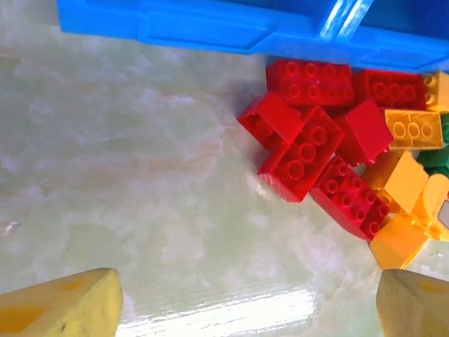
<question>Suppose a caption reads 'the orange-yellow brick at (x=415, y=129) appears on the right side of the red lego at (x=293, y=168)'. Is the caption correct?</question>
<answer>yes</answer>
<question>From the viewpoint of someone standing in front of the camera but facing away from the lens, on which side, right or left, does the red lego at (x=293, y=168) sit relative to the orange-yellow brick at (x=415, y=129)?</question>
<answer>left</answer>
